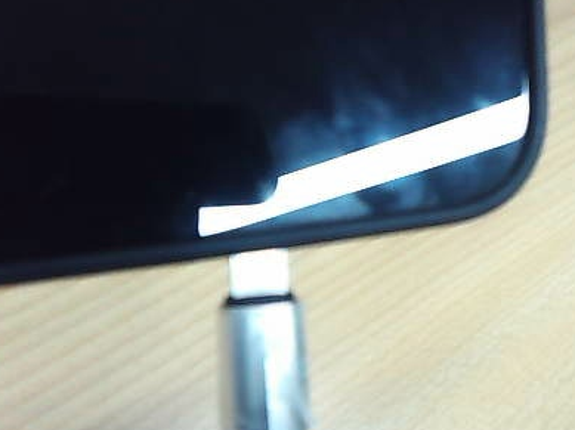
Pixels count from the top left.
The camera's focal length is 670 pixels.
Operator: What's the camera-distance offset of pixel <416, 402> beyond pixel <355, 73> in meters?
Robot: 0.101 m
